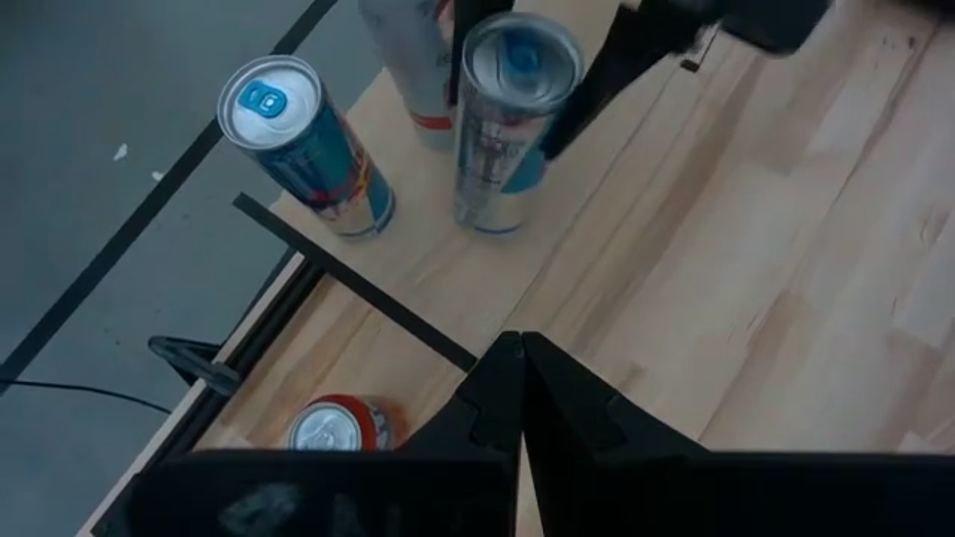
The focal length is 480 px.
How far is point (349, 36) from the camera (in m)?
1.616
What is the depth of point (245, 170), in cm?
151.4
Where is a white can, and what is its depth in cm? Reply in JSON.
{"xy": [399, 42], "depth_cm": 25.0}
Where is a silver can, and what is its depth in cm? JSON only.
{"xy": [523, 57], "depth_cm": 20.3}
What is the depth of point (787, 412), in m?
0.429
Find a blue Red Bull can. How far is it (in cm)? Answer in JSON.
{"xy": [284, 124], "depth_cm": 22.5}
